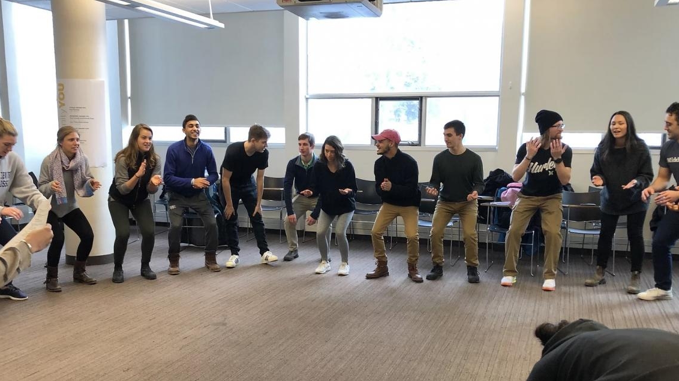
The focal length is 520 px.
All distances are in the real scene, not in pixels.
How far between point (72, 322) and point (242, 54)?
4802 millimetres

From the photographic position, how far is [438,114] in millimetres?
6996

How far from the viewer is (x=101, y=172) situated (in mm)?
5547

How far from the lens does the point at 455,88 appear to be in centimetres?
687

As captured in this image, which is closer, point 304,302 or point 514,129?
point 304,302

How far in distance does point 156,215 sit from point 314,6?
522 centimetres

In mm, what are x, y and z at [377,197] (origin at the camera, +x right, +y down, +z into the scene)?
(506, 100, 6855)

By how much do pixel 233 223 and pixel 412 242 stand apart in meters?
2.00

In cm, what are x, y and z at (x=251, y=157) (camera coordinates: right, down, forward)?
(-93, -35, 545)

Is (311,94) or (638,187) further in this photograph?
(311,94)

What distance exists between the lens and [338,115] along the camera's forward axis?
7.45m

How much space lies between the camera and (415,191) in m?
5.02

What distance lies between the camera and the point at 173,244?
525cm

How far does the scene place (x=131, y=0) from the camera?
15.3 ft

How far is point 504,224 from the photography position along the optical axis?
5789mm

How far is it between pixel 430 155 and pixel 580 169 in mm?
1868

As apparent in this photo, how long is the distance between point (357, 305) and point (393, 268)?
139 cm

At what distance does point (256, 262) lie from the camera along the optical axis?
5.86 m

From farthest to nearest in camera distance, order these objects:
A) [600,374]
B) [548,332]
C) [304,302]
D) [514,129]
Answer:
1. [514,129]
2. [304,302]
3. [548,332]
4. [600,374]

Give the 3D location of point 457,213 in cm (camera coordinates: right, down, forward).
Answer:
(118, 23, 515)

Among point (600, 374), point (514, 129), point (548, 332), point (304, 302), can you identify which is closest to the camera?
point (600, 374)

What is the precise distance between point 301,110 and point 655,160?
4576mm

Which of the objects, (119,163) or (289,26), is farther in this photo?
(289,26)
